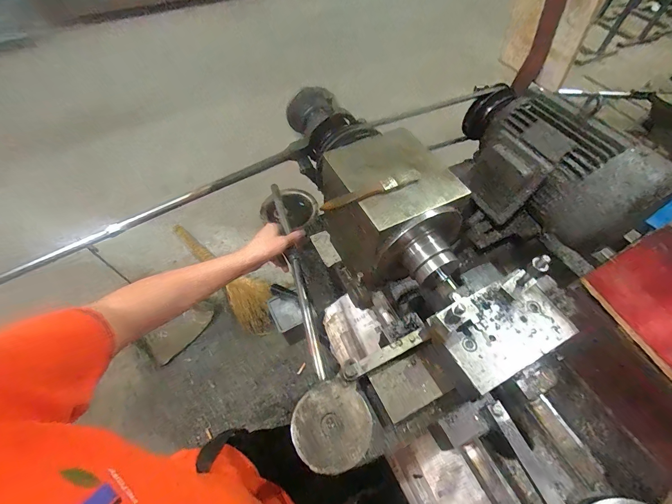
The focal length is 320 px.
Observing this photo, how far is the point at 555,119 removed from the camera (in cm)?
58.4

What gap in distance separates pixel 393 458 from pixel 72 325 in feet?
1.645

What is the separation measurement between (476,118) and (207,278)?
65.6 centimetres

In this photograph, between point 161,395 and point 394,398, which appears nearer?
point 394,398

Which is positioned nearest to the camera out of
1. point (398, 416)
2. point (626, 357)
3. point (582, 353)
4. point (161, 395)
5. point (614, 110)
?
point (398, 416)

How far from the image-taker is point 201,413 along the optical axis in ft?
3.998

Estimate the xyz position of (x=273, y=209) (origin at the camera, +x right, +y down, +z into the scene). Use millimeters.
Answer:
(-154, -105, 777)

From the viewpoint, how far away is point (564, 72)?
29.71 inches

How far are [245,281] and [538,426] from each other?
126.4cm

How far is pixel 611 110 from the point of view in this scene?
1074 mm

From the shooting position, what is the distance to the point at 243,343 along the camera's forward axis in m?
1.365

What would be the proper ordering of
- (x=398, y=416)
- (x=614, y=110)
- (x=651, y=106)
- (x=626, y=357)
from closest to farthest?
(x=398, y=416)
(x=626, y=357)
(x=651, y=106)
(x=614, y=110)

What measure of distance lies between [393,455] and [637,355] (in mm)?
402

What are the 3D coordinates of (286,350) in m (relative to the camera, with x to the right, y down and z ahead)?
(-0.213, 0.421, 1.357)

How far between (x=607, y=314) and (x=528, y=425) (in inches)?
8.15

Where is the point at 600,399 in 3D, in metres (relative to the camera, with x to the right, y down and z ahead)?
(0.456, 0.254, 0.548)

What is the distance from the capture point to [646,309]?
0.435 meters

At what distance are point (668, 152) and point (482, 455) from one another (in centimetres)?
117.9

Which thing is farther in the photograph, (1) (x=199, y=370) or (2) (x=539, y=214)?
(1) (x=199, y=370)

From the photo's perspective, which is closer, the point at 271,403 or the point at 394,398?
the point at 394,398

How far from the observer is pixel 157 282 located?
0.438 metres

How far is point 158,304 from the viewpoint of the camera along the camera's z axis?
42.2 centimetres

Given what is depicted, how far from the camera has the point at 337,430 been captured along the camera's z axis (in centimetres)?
39.5
